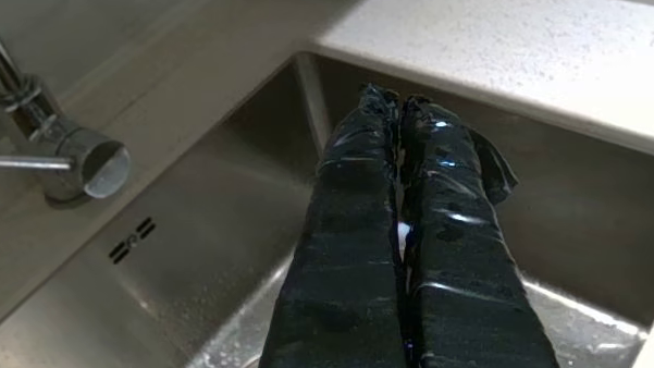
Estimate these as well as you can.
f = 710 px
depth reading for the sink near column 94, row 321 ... 23.4 inches
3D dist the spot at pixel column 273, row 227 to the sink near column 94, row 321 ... 8.6 inches
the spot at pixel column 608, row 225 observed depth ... 23.4 inches
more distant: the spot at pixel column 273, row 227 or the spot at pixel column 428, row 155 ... The spot at pixel column 273, row 227
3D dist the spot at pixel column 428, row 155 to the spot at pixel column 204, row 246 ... 22.7 inches
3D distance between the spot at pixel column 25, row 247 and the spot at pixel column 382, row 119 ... 20.1 inches
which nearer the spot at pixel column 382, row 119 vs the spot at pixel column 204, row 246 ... The spot at pixel column 382, row 119
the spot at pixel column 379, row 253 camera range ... 3.7 inches
